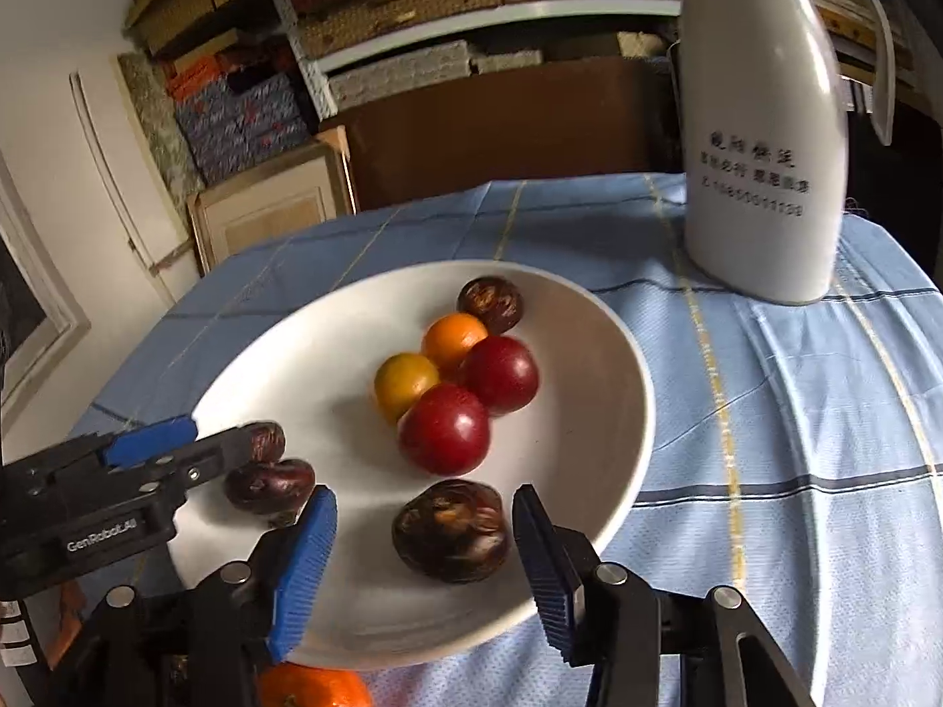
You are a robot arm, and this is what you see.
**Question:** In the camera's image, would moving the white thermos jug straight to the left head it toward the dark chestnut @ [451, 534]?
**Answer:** Yes.

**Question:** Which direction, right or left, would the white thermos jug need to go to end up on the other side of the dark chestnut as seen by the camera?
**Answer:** Left.

